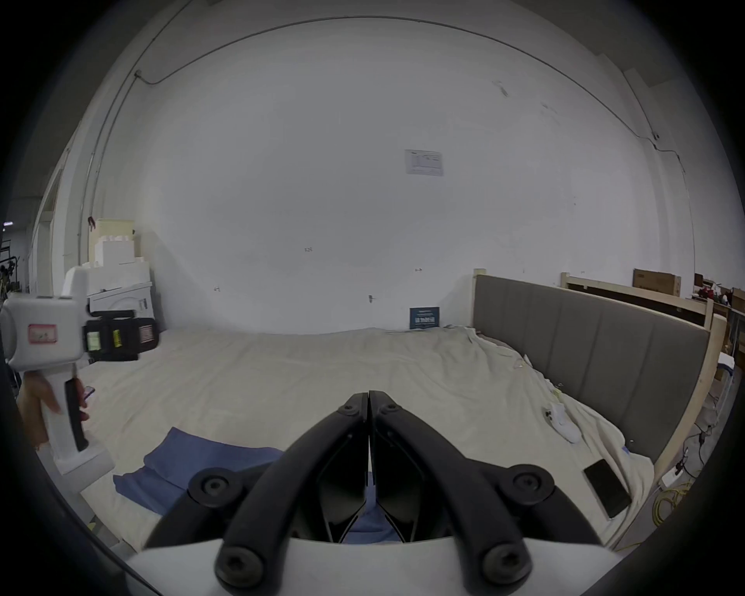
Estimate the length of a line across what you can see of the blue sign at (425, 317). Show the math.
Physical size ~ 17.6 cm
Edges: (409, 318), (439, 317)
Size in the image = sqrt((439 - 409)**2 + (318 - 317)**2) = 30 px
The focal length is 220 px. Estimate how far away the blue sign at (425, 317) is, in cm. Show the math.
Distance = focal length * physical size / size in the image = 220 * 17.6 / 30 = 129.1 cm
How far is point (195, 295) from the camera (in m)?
1.169
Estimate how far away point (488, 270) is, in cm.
121.0
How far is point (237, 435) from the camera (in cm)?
39.3
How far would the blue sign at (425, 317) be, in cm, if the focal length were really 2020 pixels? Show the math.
Distance = focal length * physical size / size in the image = 2020 * 17.6 / 30 = 1185.1 cm
